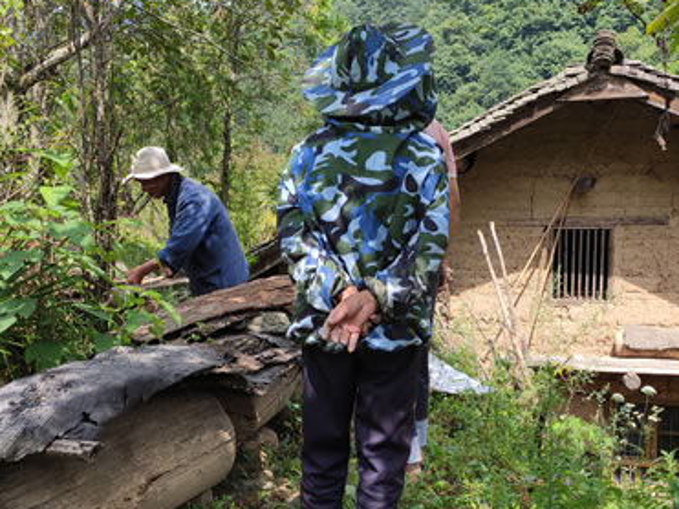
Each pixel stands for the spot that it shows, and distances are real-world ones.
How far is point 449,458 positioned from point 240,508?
131 centimetres

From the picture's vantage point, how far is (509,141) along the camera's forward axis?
8.63 metres

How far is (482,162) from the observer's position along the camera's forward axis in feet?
28.7

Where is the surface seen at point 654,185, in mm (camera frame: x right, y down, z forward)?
(4354, -944, 8100)

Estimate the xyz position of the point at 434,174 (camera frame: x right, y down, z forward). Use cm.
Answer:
(37, -30, 229)

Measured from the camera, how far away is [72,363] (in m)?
2.73

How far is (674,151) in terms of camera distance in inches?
315

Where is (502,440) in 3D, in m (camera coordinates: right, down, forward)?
(1.12, 1.28, 4.01)

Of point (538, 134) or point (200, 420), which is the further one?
point (538, 134)

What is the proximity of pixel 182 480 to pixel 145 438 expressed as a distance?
0.31m

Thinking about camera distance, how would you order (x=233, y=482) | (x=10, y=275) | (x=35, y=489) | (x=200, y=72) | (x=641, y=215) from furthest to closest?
1. (x=200, y=72)
2. (x=641, y=215)
3. (x=233, y=482)
4. (x=10, y=275)
5. (x=35, y=489)

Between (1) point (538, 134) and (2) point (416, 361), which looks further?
(1) point (538, 134)

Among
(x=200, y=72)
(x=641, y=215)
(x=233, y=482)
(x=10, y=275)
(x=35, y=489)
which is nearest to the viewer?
(x=35, y=489)

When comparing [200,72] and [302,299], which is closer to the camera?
[302,299]

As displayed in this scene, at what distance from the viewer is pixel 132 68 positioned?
11539 millimetres

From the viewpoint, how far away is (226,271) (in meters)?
4.78

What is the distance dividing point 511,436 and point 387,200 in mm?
2552

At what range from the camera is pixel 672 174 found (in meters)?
8.02

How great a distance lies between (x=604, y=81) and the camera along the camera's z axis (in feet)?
23.6

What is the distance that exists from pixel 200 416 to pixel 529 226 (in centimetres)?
665

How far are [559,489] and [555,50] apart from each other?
5851 cm

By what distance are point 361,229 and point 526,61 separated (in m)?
59.5

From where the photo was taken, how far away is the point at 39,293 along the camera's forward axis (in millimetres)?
2888
